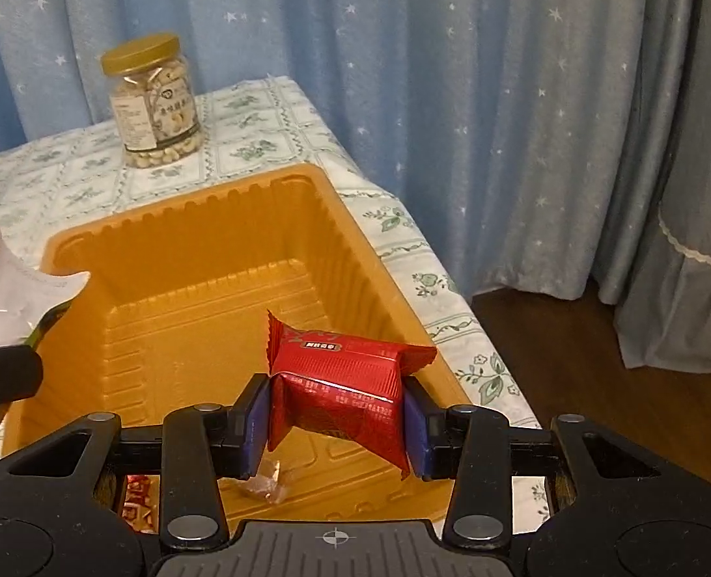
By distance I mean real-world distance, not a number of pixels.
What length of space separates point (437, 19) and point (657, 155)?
0.646 m

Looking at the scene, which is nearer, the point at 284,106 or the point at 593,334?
the point at 284,106

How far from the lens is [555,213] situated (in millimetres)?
1191

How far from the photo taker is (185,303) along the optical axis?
0.343 m

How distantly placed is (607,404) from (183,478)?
1262 millimetres

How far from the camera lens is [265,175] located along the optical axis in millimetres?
346

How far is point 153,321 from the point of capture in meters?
0.331

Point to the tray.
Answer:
[206, 244]

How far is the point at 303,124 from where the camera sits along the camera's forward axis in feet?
1.823

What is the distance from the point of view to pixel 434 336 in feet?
0.998

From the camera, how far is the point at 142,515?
0.714ft

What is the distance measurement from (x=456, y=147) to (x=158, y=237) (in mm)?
692

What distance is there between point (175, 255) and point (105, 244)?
5.3 cm

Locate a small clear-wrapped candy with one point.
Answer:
[271,481]

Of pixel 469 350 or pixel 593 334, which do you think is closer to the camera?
pixel 469 350

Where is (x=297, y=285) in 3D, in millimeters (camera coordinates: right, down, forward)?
(-41, -2, 350)

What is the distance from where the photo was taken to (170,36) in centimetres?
46.3

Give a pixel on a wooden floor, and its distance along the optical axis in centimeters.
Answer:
(597, 374), 117.4 centimeters

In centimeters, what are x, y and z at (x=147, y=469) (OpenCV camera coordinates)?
(-3.9, 3.5, 8.3)

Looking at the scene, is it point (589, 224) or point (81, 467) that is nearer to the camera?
point (81, 467)
